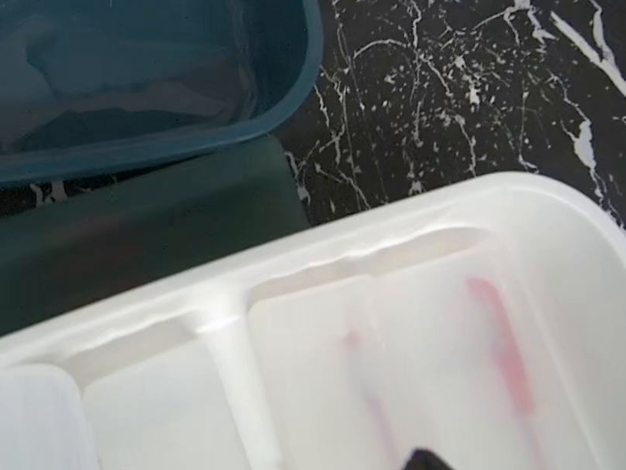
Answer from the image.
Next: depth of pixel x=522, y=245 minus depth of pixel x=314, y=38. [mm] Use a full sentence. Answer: Along the optical axis, pixel x=522, y=245 is offset behind pixel x=314, y=38 by 47 mm.
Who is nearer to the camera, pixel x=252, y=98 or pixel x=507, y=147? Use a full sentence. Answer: Of pixel x=507, y=147 and pixel x=252, y=98, the one nearer the lens is pixel x=252, y=98.
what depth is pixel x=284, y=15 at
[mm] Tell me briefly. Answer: The image puts pixel x=284, y=15 at a depth of 273 mm.
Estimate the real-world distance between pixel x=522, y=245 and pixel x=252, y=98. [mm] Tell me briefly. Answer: Pixel x=522, y=245 and pixel x=252, y=98 sit about 156 mm from each other.
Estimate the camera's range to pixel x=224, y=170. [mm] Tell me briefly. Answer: Looking through the camera, pixel x=224, y=170 is about 278 mm away.
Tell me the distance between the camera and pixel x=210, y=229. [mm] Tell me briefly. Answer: The distance from the camera to pixel x=210, y=229 is 273 mm.
